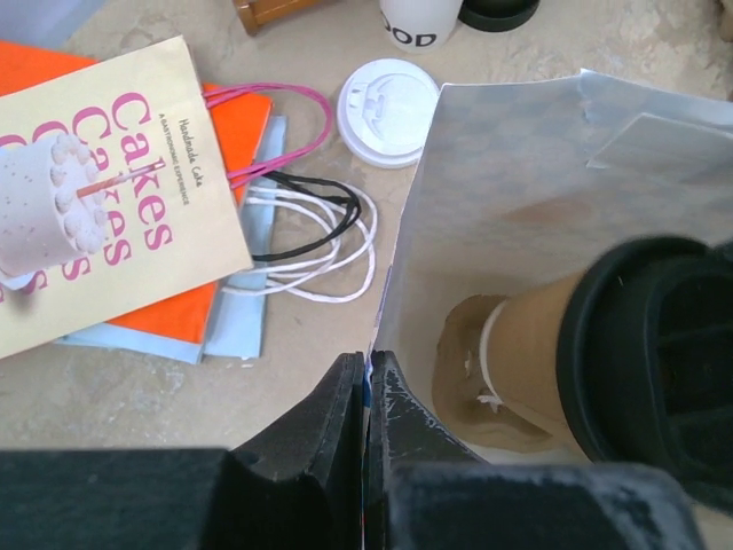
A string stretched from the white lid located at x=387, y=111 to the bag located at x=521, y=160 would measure 22.9 cm.
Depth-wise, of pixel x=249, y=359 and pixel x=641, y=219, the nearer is pixel x=641, y=219.
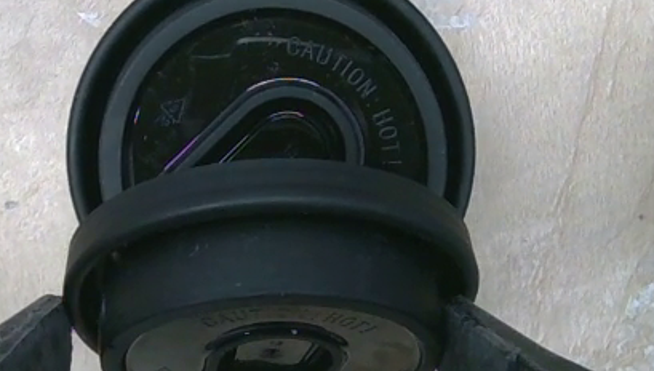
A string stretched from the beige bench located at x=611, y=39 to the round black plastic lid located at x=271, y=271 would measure 12.1 cm.
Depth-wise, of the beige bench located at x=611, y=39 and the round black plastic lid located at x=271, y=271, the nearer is the round black plastic lid.
